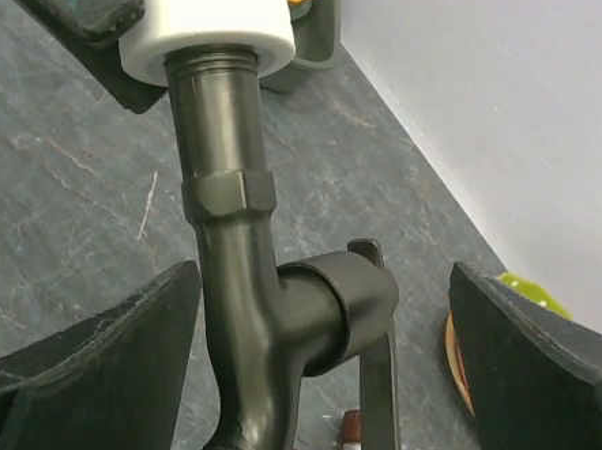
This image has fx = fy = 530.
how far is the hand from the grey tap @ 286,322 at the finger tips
35 mm
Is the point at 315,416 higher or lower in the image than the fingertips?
lower
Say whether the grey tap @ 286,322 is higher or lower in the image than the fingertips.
lower
